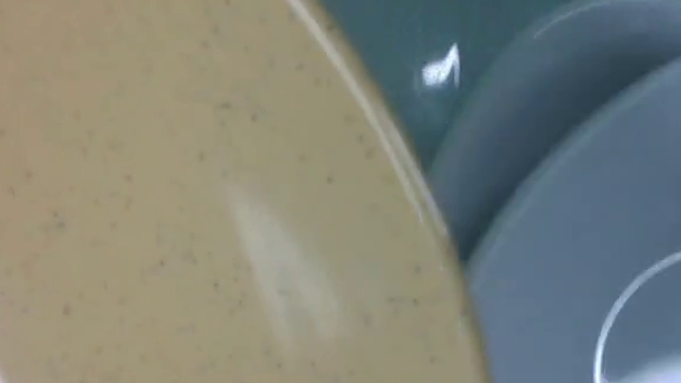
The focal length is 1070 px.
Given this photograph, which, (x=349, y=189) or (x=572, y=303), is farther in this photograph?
(x=572, y=303)

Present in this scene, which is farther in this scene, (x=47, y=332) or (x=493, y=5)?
(x=493, y=5)

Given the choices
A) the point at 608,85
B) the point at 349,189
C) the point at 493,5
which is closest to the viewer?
the point at 349,189

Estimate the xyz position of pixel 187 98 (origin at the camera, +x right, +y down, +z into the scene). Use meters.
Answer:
(-0.020, -0.012, 0.148)

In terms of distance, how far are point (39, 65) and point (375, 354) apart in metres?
0.06

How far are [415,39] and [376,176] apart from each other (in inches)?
5.86

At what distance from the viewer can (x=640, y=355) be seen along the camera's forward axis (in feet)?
0.78

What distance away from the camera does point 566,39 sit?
22.0 centimetres

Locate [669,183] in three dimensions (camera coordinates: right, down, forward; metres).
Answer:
(0.073, -0.002, 0.232)

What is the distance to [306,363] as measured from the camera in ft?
0.50

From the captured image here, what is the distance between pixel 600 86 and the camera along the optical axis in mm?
222

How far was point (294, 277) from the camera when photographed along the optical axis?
150 millimetres

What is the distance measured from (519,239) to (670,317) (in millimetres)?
43

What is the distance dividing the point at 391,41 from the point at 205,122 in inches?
5.61

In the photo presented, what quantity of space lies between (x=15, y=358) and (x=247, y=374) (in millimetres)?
43

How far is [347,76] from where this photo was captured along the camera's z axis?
14.0cm

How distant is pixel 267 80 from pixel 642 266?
12.6 cm

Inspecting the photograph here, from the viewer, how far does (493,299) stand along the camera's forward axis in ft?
0.73

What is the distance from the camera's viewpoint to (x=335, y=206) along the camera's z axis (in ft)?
0.47

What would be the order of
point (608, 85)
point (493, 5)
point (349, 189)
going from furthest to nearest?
point (493, 5) → point (608, 85) → point (349, 189)

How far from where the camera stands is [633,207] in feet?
0.77

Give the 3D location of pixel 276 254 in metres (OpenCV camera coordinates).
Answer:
(-0.009, 0.009, 0.151)

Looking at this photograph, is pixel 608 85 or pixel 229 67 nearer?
pixel 229 67
